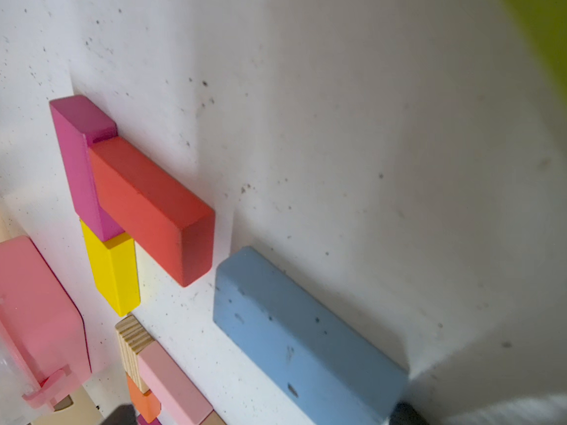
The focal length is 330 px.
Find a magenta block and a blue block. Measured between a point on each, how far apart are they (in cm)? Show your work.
Magenta block: at (84, 125), depth ≈ 13.7 cm
Blue block: at (334, 374), depth ≈ 8.6 cm
Difference in the image plane ≈ 12.0 cm
Depth difference = 13.7 − 8.6 = 5.1 cm
Straight-line distance = √(difference in the image plane² + depth difference²) = √(12.0² + 5.1²) = 13.0 cm
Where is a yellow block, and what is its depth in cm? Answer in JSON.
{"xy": [111, 255], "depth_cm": 17.7}
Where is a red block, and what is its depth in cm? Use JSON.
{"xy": [156, 210], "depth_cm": 11.6}
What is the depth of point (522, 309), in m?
0.063
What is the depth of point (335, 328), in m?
0.093
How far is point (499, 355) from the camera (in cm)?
7.0
